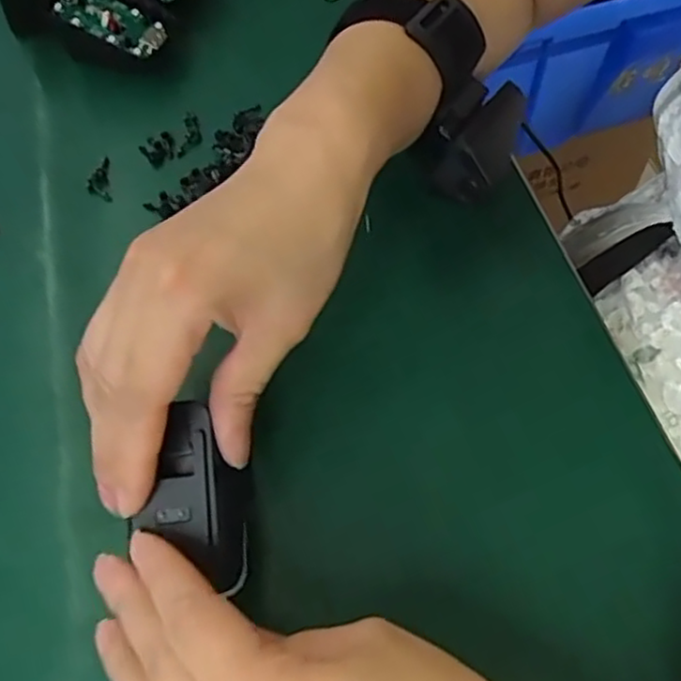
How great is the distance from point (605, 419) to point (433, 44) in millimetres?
183

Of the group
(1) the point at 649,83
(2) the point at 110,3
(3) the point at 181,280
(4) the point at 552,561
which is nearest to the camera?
(3) the point at 181,280

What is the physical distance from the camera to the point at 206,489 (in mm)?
252

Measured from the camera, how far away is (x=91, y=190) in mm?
357

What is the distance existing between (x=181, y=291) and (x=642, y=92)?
491 mm

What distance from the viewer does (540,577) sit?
308mm

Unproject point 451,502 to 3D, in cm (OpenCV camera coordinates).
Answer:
(5.2, 7.5, 32.4)

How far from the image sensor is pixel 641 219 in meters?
0.365

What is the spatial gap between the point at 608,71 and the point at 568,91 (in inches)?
1.22

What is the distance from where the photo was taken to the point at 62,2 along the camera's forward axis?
1.234 ft

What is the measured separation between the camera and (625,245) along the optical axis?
1.186 ft

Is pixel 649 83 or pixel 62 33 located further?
pixel 649 83

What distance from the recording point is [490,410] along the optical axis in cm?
32.7

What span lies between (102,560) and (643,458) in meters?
0.229

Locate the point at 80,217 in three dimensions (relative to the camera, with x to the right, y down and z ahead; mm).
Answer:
(-135, -64, 351)

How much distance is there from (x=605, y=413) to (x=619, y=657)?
10.0 cm

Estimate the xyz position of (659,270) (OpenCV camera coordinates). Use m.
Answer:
(0.159, -0.035, 0.341)

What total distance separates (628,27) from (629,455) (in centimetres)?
31.7

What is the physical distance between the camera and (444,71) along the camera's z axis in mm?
288

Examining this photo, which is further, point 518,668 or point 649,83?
point 649,83

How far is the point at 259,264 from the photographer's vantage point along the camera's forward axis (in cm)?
22.4

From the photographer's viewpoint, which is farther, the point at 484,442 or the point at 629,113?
the point at 629,113

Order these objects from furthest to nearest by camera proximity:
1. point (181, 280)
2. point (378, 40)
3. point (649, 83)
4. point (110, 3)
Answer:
1. point (649, 83)
2. point (110, 3)
3. point (378, 40)
4. point (181, 280)
